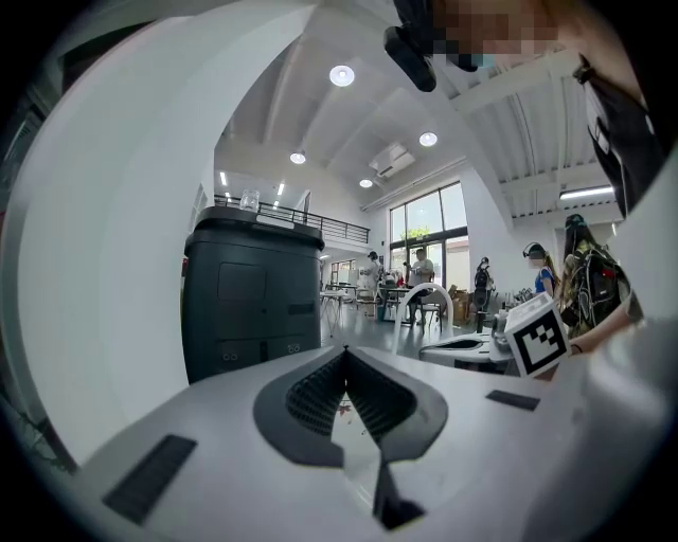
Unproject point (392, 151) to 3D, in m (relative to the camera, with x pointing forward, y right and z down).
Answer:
(4.194, 1.553, -3.694)

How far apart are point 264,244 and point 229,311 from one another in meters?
0.258

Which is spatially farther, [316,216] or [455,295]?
[316,216]

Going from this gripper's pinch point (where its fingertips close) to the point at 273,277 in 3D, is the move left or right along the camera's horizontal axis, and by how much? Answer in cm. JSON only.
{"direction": "left", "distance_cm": 25.4}

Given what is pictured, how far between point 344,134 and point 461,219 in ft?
14.169

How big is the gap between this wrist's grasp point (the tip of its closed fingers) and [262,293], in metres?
0.496

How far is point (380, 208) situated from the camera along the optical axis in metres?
6.404

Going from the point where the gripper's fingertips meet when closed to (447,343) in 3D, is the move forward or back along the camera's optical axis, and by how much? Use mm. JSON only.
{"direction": "forward", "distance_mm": 99}

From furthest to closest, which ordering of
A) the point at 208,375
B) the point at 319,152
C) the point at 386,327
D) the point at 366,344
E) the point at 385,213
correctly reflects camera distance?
the point at 385,213
the point at 319,152
the point at 386,327
the point at 366,344
the point at 208,375

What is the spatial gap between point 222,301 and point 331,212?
5948 millimetres

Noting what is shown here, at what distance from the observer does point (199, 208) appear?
1514 millimetres

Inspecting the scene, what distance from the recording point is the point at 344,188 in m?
6.133

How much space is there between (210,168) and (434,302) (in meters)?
4.295

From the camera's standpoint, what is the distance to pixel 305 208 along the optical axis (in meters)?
5.594

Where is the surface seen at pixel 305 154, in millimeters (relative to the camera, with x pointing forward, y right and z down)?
(4760, -1280, -4042)

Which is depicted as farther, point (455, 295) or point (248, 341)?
point (455, 295)

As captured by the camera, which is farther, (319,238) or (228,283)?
(319,238)

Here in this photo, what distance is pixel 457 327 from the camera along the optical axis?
2761 mm

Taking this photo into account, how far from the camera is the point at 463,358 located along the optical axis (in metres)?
0.157

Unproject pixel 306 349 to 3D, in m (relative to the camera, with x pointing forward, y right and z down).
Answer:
(0.620, -0.150, 0.334)

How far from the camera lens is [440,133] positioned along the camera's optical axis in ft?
10.945

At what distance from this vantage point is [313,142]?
4.294 meters

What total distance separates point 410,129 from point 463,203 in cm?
263.4

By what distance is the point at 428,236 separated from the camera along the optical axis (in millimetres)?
4892

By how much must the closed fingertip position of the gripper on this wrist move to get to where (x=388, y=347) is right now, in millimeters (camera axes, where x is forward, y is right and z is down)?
(1836, 594, 972)

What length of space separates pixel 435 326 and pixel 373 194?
18.549ft

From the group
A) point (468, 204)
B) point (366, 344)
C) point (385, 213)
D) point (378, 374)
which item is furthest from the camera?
point (385, 213)
